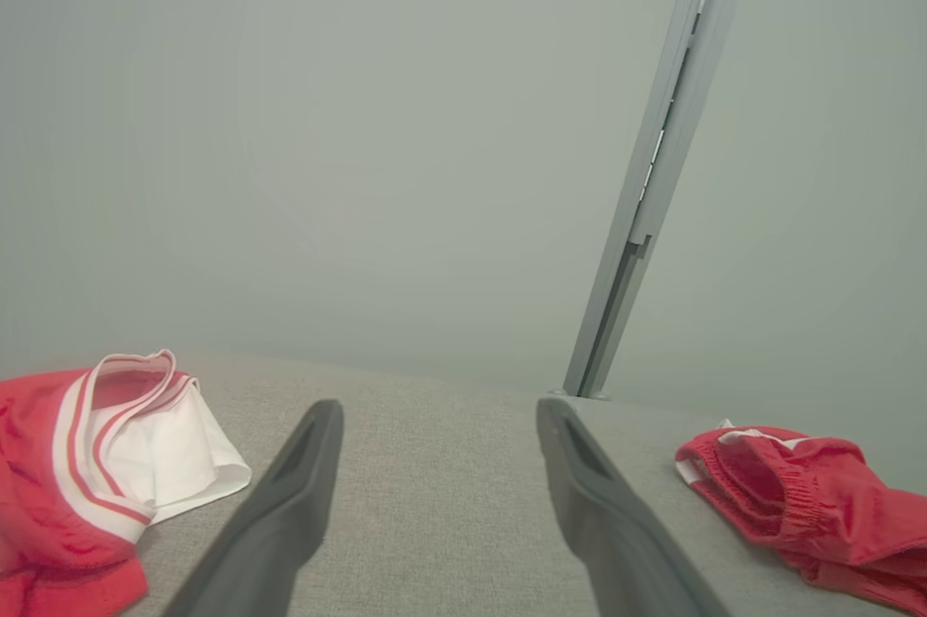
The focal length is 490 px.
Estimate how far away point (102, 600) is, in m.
0.204
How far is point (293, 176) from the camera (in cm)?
64.5
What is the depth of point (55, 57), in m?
0.574
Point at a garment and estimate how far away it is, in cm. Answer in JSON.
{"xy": [877, 543], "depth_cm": 26.3}
